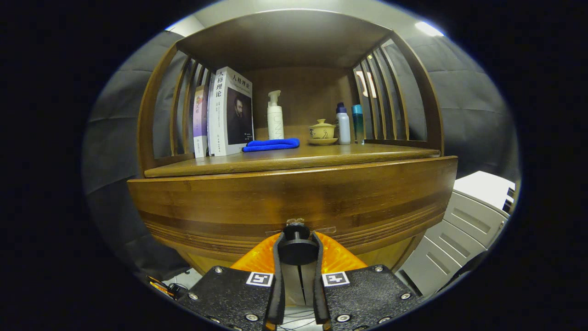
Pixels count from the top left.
Point (x=211, y=78) lies at roughly 0.377 m from the camera.
In the comparison between point (x=236, y=136) and point (x=403, y=112), the closer to the camera is point (x=403, y=112).
Looking at point (x=394, y=130) and point (x=263, y=200), the camera sits closer to point (x=263, y=200).
From the lens, point (x=247, y=63) is about 0.374 m away.
The distance from the camera to point (x=205, y=100) is 0.308 m.
